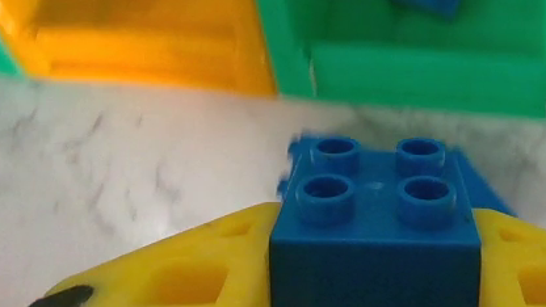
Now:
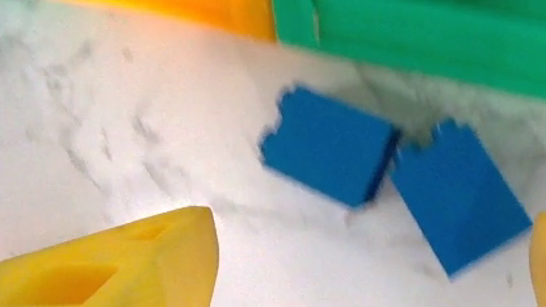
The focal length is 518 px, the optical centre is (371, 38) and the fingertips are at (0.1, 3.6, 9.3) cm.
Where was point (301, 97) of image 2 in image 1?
[307, 143]
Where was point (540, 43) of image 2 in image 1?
[509, 74]
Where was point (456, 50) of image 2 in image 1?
[439, 87]
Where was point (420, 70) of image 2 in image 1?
[410, 105]
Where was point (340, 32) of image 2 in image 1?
[335, 83]
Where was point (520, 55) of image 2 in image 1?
[494, 85]
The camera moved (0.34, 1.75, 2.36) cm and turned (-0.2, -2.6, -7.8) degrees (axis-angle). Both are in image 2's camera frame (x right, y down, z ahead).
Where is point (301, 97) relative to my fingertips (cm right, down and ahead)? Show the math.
Match in image 1: (307, 143)
Lens distortion: small
With the camera's turn undone = (307, 143) rotated by (0.2, 2.6, 7.8) degrees = (317, 133)
Shift in y = 133 - 97 = 36 px
Pixels from centre = 133 - 38 = 95 px
Depth = (focal length × move down - pixels from centre × move ahead) / shift = (518 × 1.75 - 95 × 2.36) / 36 = (906.5 - 224.2) / 36 = 682.3 / 36 = 19.0 cm
Right of the camera = (x - centre x) × depth / focal length = (301 - 371) × 19.0 / 518 = -2.6 cm
Down from the camera = (y - centre y) × depth / focal length = (97 - 38) × 19.0 / 518 = 2.2 cm
Offset = (right, down, depth) - fingertips = (-2.6, 2.2, 19.0) - (0.1, 3.6, 9.3) = (-2.7, -1.4, 9.7) cm
Between the fingers? no
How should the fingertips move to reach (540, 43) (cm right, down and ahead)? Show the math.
Match in image 1: (509, 74)
Lens distortion: small
With the camera's turn undone = (509, 74) rotated by (0.2, 2.6, 7.8) degrees = (528, 93)
Shift in y = 93 - 43 = 50 px
Pixels from centre = 93 - 38 = 55 px
Depth = (focal length × move down - pixels from centre × move ahead) / shift = (518 × 1.75 - 55 × 2.36) / 50 = (906.5 - 129.8) / 50 = 776.7 / 50 = 15.5 cm
Right of the camera = (x - centre x) × depth / focal length = (540 - 371) × 15.5 / 518 = 5.1 cm
Down from the camera = (y - centre y) × depth / focal length = (43 - 38) × 15.5 / 518 = 0.1 cm
Offset = (right, down, depth) - fingertips = (5.1, 0.1, 15.5) - (0.1, 3.6, 9.3) = (5.0, -3.5, 6.2) cm
Between the fingers? no
